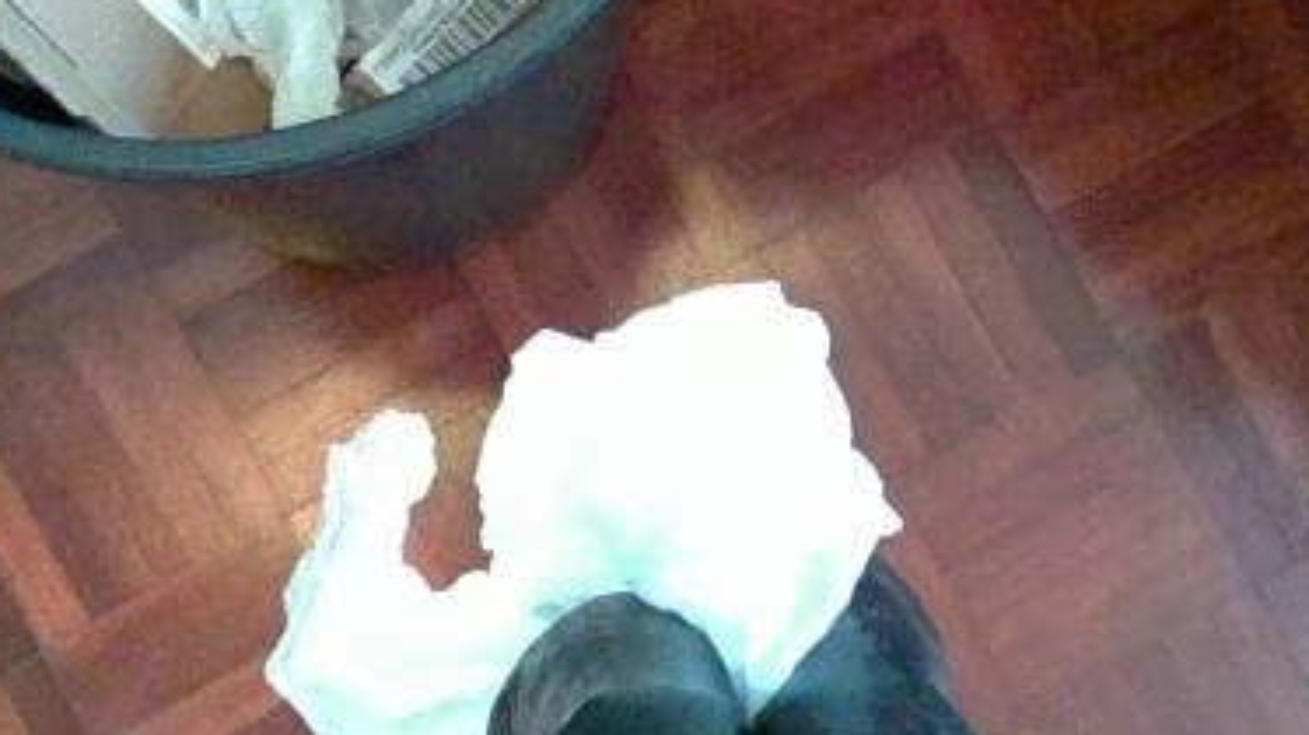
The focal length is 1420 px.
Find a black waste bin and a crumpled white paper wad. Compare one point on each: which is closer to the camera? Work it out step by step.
Black waste bin: pixel (407, 145), depth: about 38.5 cm
Crumpled white paper wad: pixel (652, 460), depth: about 8.9 cm
Comparison: 8.9 < 38.5
Closer: crumpled white paper wad
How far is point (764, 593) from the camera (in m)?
0.081
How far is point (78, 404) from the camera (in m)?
0.630
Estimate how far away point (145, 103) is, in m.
0.476
